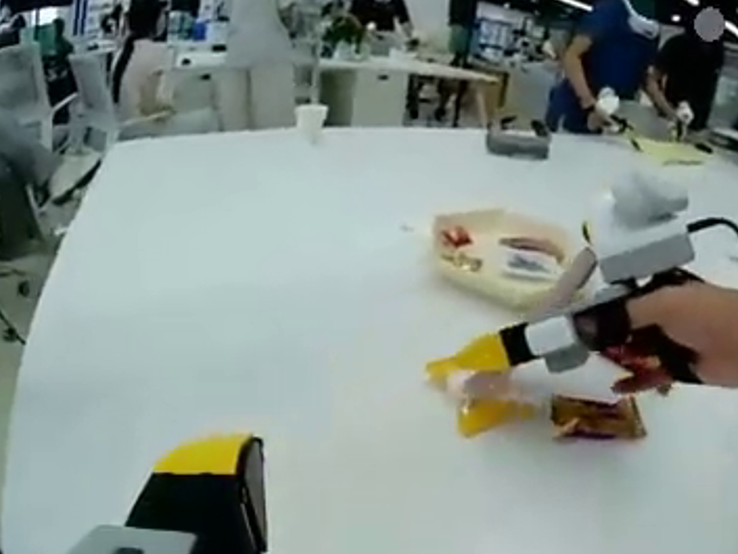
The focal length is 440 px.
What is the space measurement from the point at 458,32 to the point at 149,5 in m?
2.746

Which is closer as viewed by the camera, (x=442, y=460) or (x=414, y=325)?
(x=442, y=460)

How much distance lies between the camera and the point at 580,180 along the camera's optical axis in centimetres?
89.7

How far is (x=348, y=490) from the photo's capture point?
272 millimetres

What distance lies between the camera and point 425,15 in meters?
5.115

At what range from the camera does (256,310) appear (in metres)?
0.435

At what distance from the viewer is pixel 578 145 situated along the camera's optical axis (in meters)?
1.221

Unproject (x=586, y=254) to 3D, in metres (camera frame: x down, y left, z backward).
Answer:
(-0.015, -0.151, -0.282)

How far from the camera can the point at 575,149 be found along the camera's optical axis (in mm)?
1169

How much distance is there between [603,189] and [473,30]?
3.456 metres

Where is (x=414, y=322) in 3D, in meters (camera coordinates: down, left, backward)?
(0.045, -0.044, -0.434)

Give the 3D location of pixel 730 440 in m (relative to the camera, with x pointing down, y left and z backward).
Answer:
(0.159, -0.300, -0.274)

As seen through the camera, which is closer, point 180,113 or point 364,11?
point 180,113

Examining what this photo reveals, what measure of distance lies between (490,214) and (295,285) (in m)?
0.297

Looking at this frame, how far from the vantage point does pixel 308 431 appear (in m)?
0.314

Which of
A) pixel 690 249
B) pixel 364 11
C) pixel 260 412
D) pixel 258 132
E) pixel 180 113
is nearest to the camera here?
pixel 690 249

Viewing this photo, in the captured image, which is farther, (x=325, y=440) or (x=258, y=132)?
(x=258, y=132)

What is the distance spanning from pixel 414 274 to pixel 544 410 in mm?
230

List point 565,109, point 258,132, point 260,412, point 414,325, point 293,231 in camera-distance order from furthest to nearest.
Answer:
point 565,109 > point 258,132 > point 293,231 > point 414,325 > point 260,412

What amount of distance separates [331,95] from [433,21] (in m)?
3.140

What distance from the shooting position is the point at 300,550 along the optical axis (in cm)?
23.2

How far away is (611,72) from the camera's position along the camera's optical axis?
1.458 meters

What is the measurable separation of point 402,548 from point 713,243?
2.556ft
